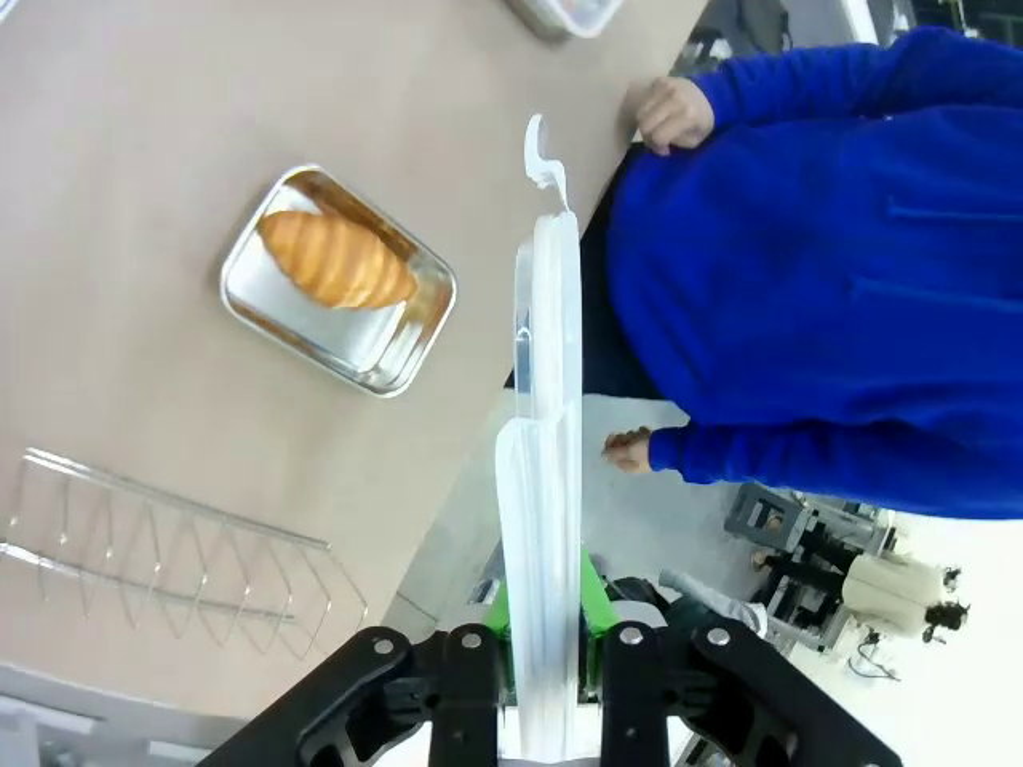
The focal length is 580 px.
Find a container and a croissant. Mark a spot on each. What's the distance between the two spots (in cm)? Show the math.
Container: pixel (374, 350), depth ≈ 51.5 cm
Croissant: pixel (331, 256), depth ≈ 42.5 cm
Difference across the image ≈ 6.8 cm
Depth difference = 51.5 - 42.5 = 9.0 cm
Distance = sqrt(difference across the image^2 + depth difference^2) = sqrt(6.8^2 + 9.0^2) = 11.3 cm
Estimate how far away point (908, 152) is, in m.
0.40
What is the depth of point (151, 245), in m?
0.36
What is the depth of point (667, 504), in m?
2.64
